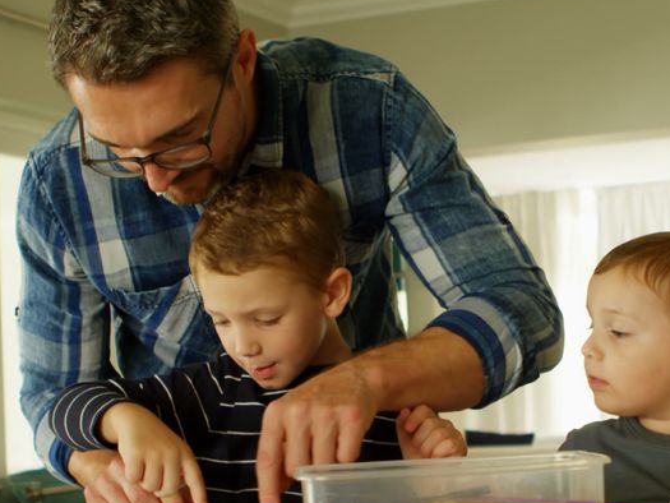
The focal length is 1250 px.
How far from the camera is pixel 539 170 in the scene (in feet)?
23.9

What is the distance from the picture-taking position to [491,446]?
518 cm

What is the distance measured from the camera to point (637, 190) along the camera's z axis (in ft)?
27.5

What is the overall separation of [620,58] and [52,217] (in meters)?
4.29

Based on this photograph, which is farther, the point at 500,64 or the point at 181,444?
the point at 500,64

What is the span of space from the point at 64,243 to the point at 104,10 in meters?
0.40

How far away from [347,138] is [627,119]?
4.12 metres

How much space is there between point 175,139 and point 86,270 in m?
0.32

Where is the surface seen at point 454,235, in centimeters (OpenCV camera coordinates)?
(15, -2, 152)

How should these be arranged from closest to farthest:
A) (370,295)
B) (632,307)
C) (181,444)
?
(181,444), (632,307), (370,295)

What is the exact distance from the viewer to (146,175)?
1.41 metres

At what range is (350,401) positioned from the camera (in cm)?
109

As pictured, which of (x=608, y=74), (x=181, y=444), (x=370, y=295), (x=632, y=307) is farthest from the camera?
(x=608, y=74)

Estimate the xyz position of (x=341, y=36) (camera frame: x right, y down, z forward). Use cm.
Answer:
(3, -104, 606)

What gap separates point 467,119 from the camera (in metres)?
5.79

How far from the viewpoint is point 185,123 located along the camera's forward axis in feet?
4.49

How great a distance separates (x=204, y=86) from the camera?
1.38 meters

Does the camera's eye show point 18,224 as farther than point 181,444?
Yes

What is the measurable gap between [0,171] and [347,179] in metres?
3.18

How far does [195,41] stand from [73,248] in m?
0.39

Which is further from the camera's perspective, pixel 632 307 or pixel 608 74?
pixel 608 74

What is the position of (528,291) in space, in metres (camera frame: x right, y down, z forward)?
(0.23, 0.05, 1.45)

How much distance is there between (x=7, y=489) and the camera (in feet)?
13.4
